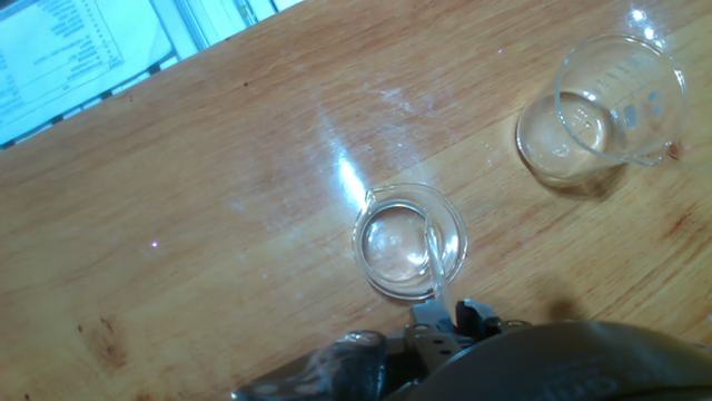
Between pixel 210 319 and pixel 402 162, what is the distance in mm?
196

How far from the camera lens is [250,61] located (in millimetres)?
417

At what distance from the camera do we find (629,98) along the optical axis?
14.45 inches

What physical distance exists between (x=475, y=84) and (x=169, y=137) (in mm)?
253

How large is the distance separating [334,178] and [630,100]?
227mm

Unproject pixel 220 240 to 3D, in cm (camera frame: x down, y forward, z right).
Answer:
(2.9, 40.3, -11.4)

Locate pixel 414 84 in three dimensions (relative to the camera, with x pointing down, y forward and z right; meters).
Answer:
(-0.098, 0.413, 0.042)

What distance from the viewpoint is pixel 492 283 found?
0.40 meters

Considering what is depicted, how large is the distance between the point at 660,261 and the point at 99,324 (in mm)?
442

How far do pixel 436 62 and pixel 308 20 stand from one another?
0.11 m

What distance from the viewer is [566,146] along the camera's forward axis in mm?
402

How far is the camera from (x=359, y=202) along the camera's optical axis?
0.40m

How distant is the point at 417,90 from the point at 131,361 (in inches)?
12.29

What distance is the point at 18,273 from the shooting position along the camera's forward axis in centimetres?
40.3

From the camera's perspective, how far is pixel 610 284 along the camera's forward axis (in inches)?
15.50

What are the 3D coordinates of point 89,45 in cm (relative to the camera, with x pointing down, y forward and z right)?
(-13.2, 42.0, -22.8)

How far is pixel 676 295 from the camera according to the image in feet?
1.29

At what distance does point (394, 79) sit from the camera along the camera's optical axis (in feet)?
1.36
